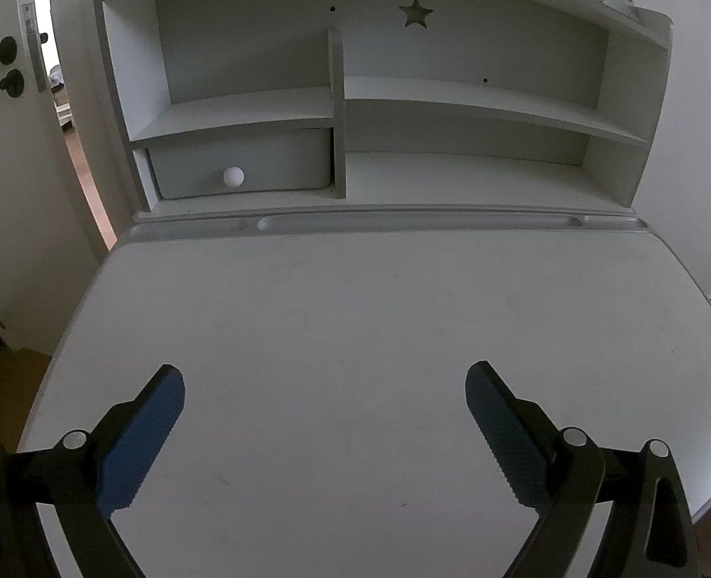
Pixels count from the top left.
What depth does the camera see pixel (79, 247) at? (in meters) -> about 0.517 m
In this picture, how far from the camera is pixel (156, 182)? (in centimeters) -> about 38.6 cm
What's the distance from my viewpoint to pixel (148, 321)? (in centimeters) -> about 26.3 cm
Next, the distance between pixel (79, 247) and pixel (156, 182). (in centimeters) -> about 31.0 cm
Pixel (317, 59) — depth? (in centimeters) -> about 40.3 cm
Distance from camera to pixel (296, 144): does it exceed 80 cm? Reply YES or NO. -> NO
